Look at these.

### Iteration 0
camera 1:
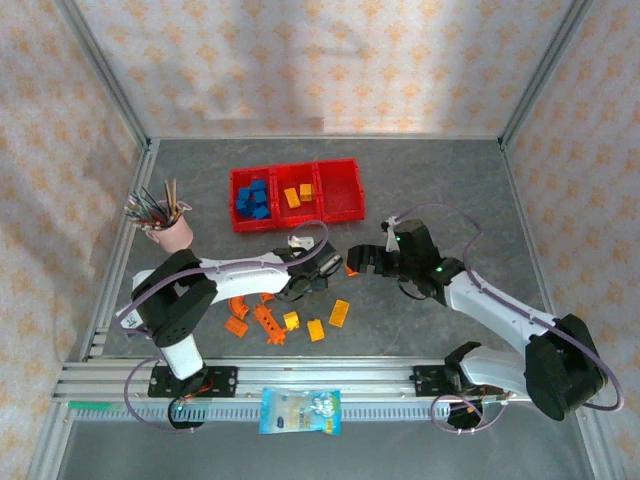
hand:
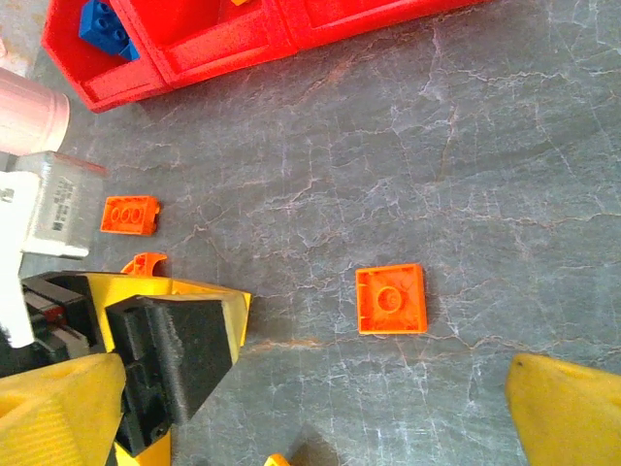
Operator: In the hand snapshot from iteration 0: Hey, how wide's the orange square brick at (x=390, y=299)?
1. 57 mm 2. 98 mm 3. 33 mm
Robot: 3

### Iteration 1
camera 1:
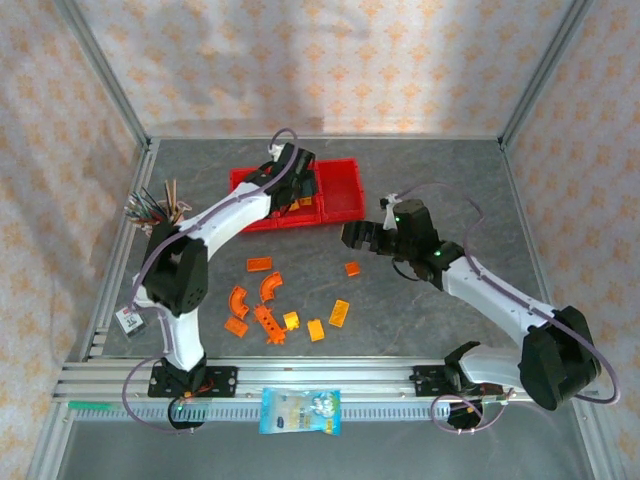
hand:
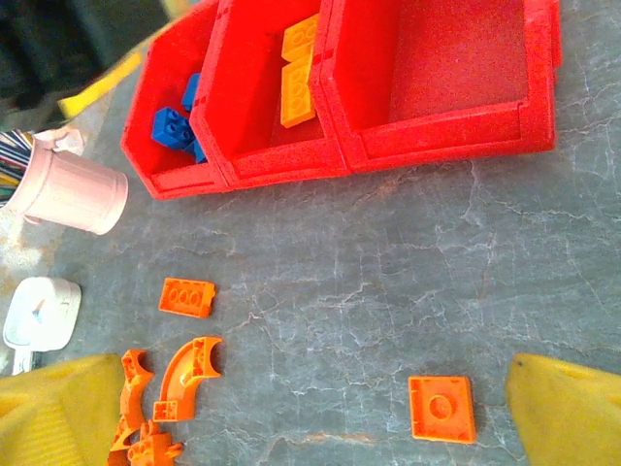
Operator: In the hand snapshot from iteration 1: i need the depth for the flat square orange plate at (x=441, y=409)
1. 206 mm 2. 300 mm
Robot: 1
